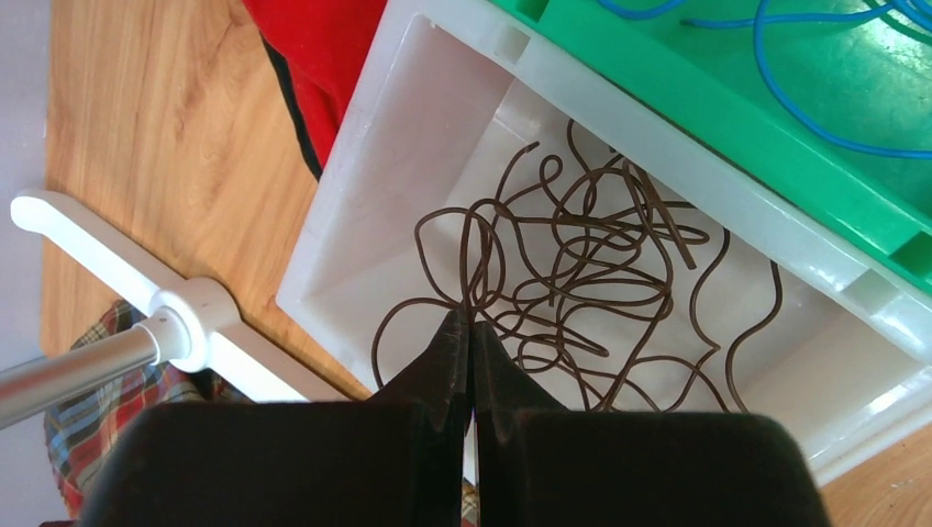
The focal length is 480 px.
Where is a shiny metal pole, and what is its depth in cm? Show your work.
Pixel: (43, 383)
Endpoints: (64, 355), (81, 393)
Size in the image = sqrt((81 - 64)^2 + (393 - 355)^2) = 42 px
True size: about 2.2 cm
Depth = focal length * true size / size in the image = 480 * 2.2 / 42 = 25.1 cm
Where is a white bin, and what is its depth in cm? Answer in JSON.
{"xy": [470, 90], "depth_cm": 15.7}
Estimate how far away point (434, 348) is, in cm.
11.4
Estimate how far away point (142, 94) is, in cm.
29.1
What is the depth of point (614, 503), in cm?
3.1
